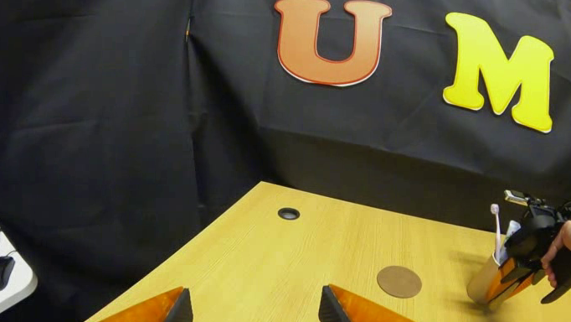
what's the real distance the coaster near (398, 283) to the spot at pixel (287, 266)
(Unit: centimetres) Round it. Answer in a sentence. It's about 20 cm.
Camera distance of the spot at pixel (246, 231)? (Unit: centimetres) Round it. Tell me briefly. Maybe 49 cm.
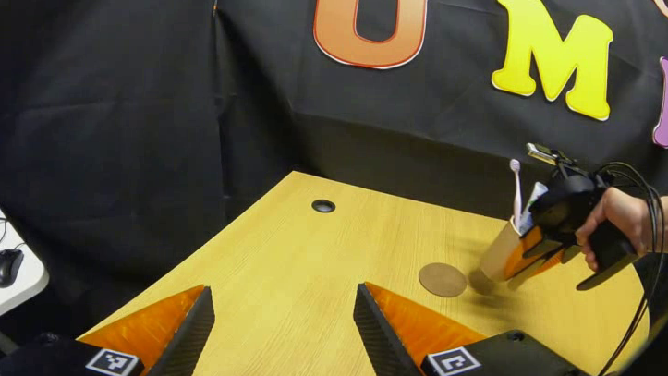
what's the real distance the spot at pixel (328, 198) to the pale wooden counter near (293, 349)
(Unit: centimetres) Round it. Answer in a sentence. It's about 40 cm.
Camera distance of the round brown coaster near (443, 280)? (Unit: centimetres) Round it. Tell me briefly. Maybe 43 cm.
